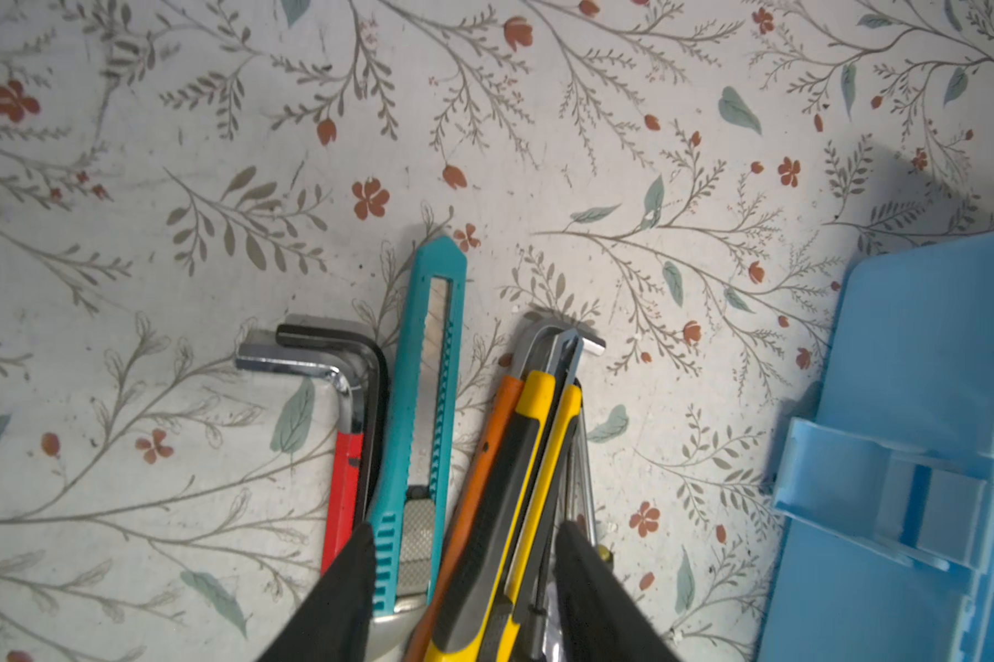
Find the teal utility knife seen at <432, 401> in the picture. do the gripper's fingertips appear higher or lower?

In the picture, the gripper's fingertips appear lower than the teal utility knife seen at <432, 401>.

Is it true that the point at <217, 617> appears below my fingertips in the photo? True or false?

True.

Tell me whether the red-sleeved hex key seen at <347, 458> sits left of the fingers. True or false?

True

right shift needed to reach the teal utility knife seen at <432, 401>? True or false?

False

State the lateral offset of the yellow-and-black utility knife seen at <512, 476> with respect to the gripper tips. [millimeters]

Roughly 21mm to the right for the yellow-and-black utility knife seen at <512, 476>.

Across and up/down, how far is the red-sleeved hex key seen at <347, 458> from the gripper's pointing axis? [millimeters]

To center the red-sleeved hex key seen at <347, 458> on the tool axis, the gripper moves 46mm to the left and 22mm down.

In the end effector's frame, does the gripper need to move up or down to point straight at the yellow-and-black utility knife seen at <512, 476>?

For pointing at the yellow-and-black utility knife seen at <512, 476>, the required vertical shift in the end effector's frame is down.

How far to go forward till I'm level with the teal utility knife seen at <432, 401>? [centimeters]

Around 7.4cm forward.

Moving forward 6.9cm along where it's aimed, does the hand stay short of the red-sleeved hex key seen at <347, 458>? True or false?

False

